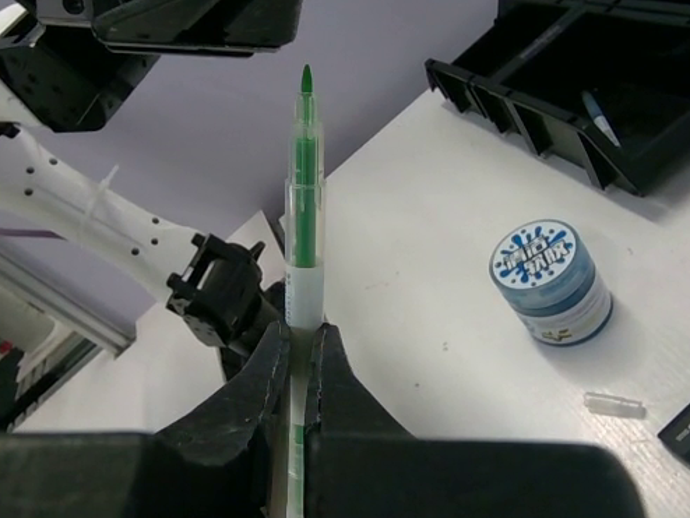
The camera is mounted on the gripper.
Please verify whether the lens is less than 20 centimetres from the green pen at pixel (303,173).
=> yes
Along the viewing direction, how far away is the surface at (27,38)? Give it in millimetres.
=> around 271 millimetres
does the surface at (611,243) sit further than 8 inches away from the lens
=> yes
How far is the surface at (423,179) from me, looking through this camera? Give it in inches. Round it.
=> around 25 inches
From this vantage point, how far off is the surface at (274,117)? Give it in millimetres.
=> around 772 millimetres
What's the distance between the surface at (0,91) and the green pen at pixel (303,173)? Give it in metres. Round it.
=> around 0.28 metres
